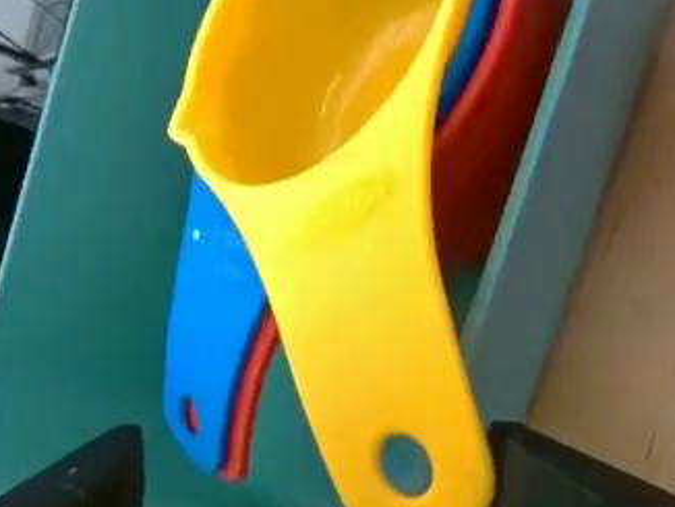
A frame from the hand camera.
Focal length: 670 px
If the blue cup at (214, 356) were shoved straight away from the red cup at (533, 46), which way would it slide in the camera's view, right or left?
Left
If the camera pans steadily, which direction, left or right, makes the blue cup at (214, 356) drop out of view soonest?
Right
An arm moving in from the image's right side grabs the first object it reaches horizontally. Which is it, the red cup at (533, 46) or the yellow measuring cup at (326, 85)?
The red cup
